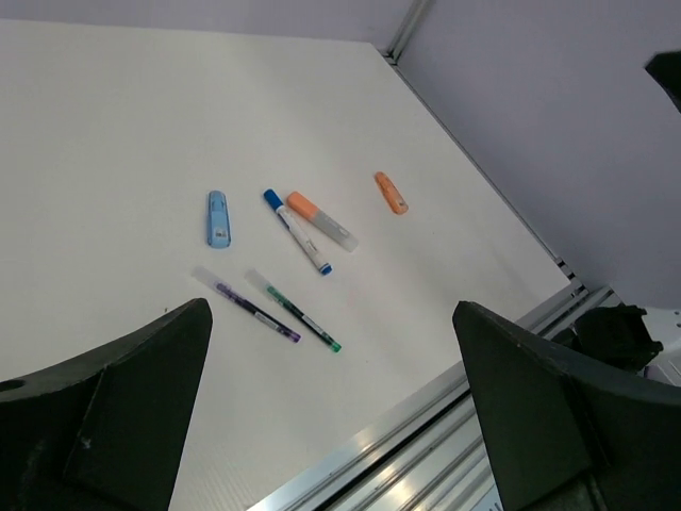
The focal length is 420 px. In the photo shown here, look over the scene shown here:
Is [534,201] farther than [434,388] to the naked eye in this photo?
Yes

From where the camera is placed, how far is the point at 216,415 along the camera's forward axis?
397mm

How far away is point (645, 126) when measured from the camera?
0.704 metres

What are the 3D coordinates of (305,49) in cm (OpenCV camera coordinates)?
(-7.4, -42.9, 84.3)

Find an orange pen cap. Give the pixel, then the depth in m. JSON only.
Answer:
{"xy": [391, 193], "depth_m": 0.678}

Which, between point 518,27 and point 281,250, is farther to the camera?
point 518,27

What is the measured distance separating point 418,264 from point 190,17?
1.854 ft

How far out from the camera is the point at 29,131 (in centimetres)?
48.0

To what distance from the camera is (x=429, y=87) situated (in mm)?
1006

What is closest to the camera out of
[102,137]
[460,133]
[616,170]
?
[102,137]

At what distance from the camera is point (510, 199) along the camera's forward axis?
36.31 inches

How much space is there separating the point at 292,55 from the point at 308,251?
0.469 metres

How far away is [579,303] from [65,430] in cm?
86.0

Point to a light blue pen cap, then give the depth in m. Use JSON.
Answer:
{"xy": [217, 218], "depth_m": 0.507}

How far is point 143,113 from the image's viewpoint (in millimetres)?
568

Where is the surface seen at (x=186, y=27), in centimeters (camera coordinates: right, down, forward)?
(-26.8, -40.1, 70.8)

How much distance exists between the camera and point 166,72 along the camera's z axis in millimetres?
632

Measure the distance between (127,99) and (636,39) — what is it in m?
0.807

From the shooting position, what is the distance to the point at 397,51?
1030 mm
